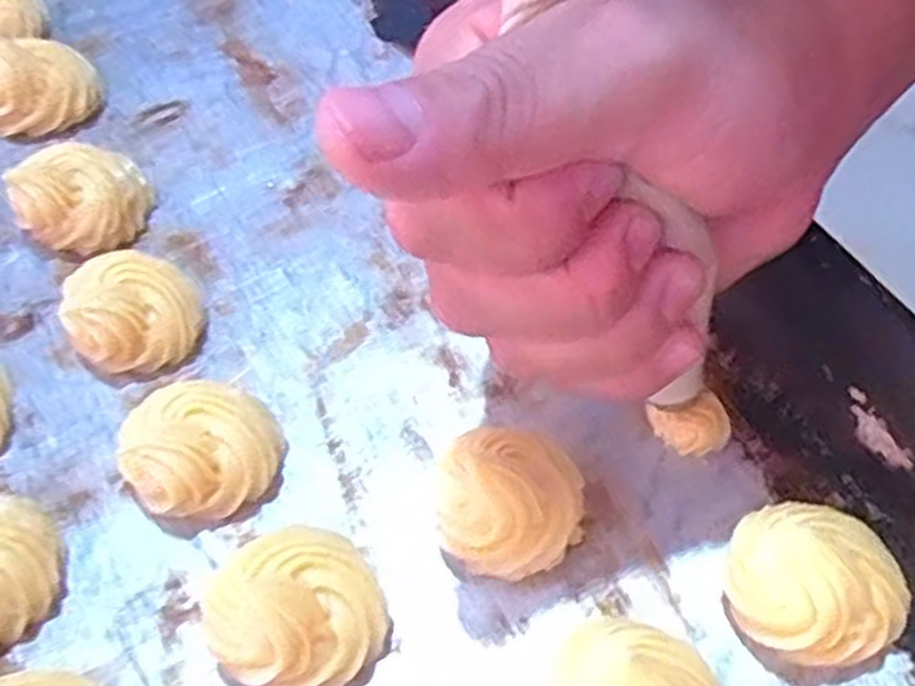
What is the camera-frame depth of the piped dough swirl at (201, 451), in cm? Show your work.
Opposite edges: (117, 449), (286, 449)
Physical span across the line of sight ≈ 4.5 cm
Span in pixels = 286 - 117 = 169 px
Focal length ≈ 900 px
Distance from the camera = focal length * physical span / span in pixels = 900 * 4.5 / 169 = 24.0 cm
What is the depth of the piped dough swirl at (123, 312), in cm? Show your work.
Opposite edges: (58, 312), (205, 312)
Physical span across the line of sight ≈ 4.4 cm
Span in pixels = 205 - 58 = 147 px
Distance from the camera = focal length * physical span / span in pixels = 900 * 4.4 / 147 = 26.9 cm
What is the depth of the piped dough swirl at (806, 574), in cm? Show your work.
Opposite edges: (723, 594), (911, 595)
Physical span across the line of sight ≈ 4.4 cm
Span in pixels = sqrt((911 - 723)^2 + (595 - 594)^2) = 188 px
Distance from the camera = focal length * physical span / span in pixels = 900 * 4.4 / 188 = 21.1 cm
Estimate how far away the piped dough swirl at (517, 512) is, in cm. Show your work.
Opposite edges: (509, 427), (509, 582)
Physical span across the line of sight ≈ 3.8 cm
Span in pixels = 582 - 427 = 155 px
Distance from the camera = focal length * physical span / span in pixels = 900 * 3.8 / 155 = 22.1 cm
